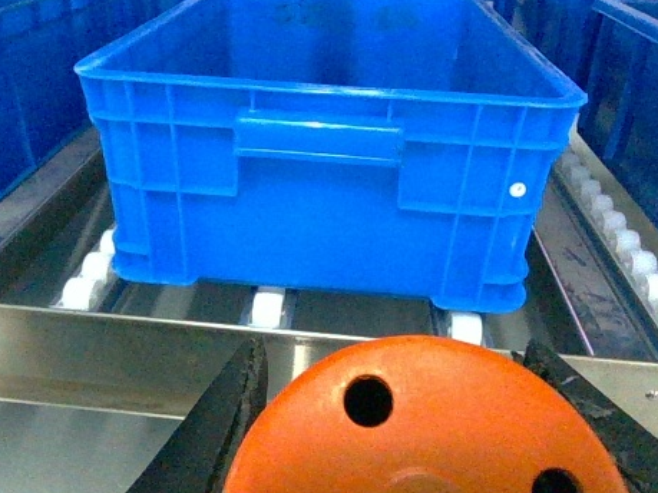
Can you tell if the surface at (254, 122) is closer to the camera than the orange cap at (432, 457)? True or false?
False
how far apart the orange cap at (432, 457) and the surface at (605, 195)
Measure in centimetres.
61.3
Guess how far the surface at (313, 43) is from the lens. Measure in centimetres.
73.4
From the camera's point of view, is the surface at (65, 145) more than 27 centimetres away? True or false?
True
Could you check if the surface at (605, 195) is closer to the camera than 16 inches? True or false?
False
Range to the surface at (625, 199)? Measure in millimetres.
641
